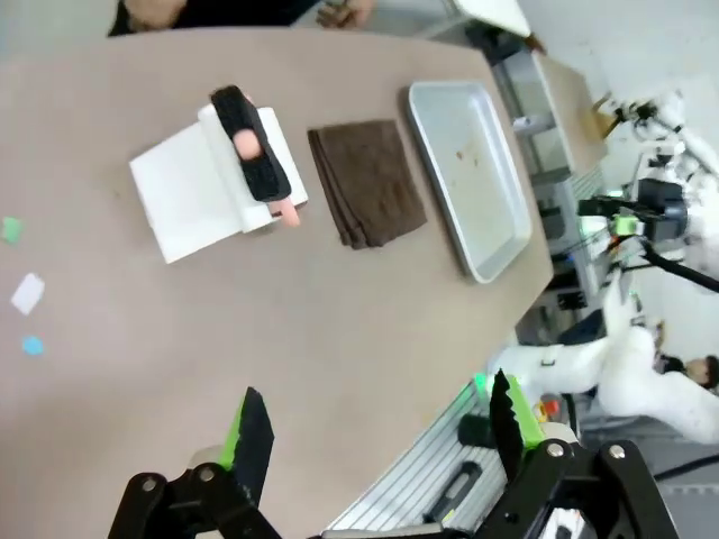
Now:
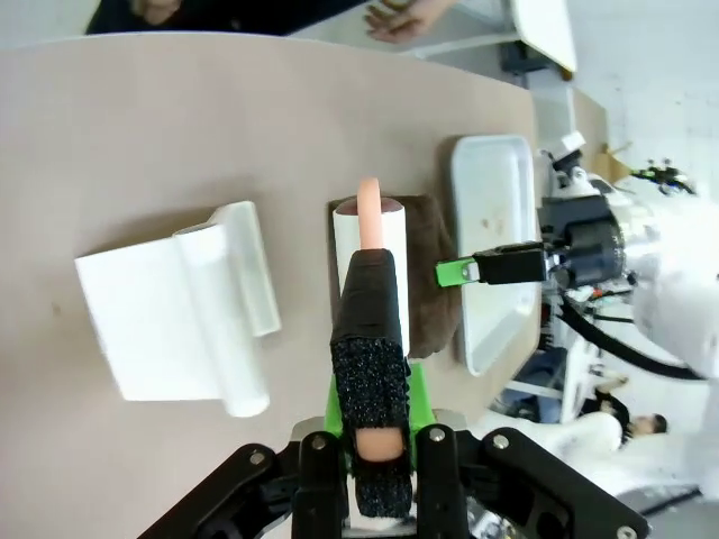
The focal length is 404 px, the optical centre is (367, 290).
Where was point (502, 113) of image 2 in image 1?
[454, 68]
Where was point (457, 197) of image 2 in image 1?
[421, 126]
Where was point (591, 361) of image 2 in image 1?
[631, 314]
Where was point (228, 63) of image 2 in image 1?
[218, 45]
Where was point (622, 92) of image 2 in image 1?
[595, 53]
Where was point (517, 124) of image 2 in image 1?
[469, 74]
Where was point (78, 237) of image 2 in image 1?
[129, 146]
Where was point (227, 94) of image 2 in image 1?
[221, 64]
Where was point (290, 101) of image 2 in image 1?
[266, 66]
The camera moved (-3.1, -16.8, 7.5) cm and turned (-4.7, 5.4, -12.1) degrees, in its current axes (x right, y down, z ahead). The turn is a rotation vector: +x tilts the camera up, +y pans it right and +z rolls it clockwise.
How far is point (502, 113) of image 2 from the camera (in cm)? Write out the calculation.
Match in image 1: (454, 68)
Lens distortion: too large to triangulate
Depth ≈ 66.8 cm
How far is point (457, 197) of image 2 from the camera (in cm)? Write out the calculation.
Match in image 1: (421, 126)
Lens distortion: too large to triangulate
Depth ≈ 51.2 cm
